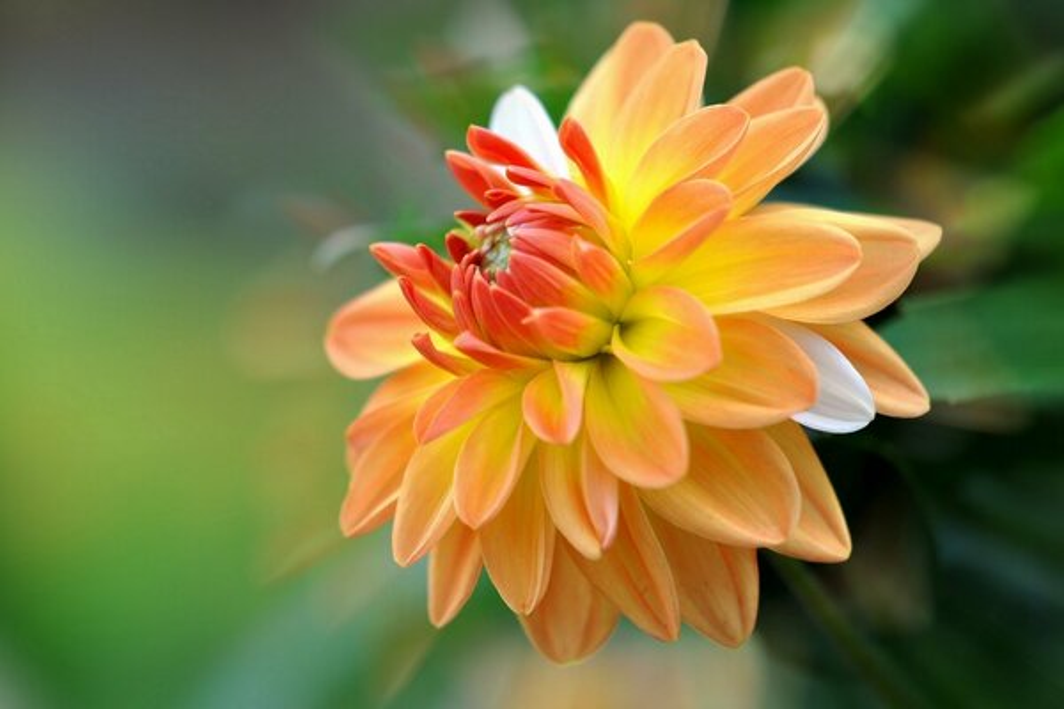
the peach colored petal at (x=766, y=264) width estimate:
1.4 centimetres
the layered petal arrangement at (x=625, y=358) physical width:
10.1 centimetres
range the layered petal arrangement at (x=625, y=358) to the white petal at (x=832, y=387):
3.1 centimetres
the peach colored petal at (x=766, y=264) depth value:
26.0 centimetres
